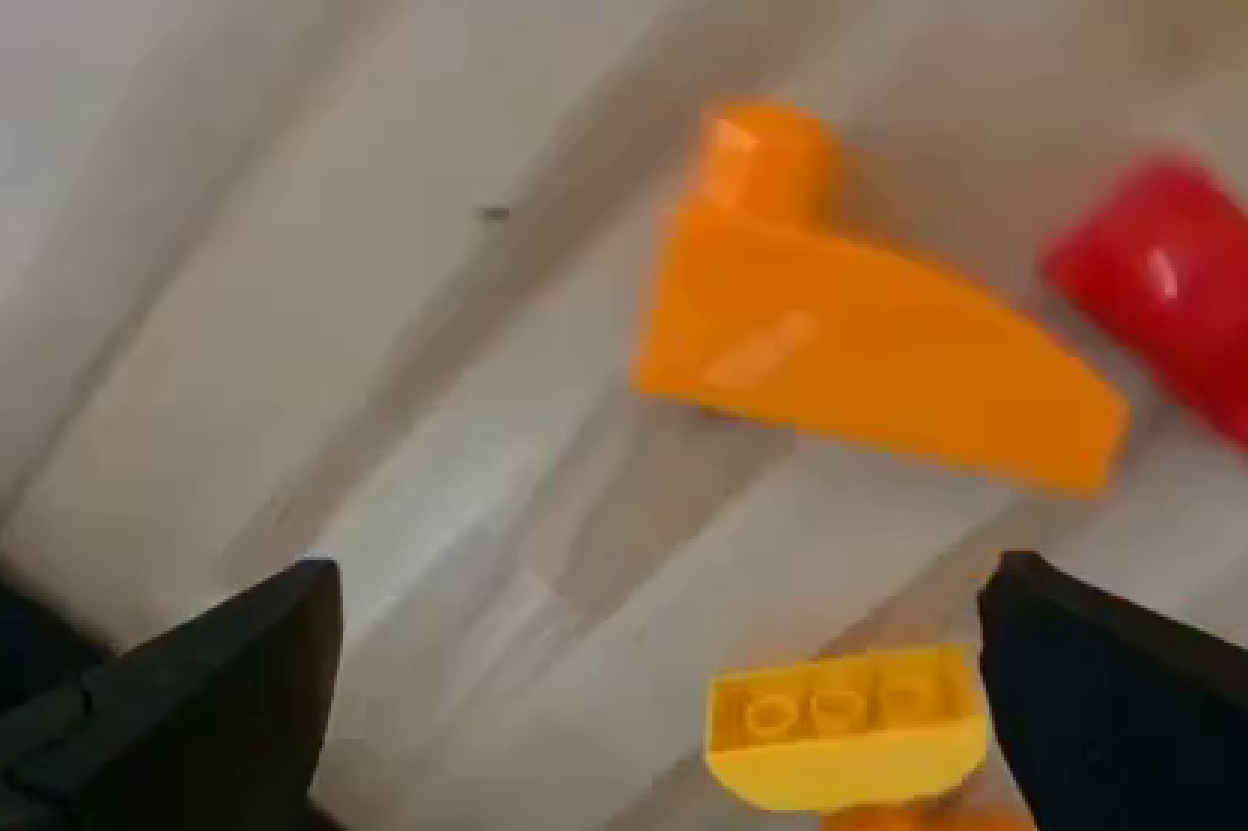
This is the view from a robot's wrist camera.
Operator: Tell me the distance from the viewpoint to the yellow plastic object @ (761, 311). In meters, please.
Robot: 0.187
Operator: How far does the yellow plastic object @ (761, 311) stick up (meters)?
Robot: 0.032
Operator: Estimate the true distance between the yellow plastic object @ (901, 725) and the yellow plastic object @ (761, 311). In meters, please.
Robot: 0.104
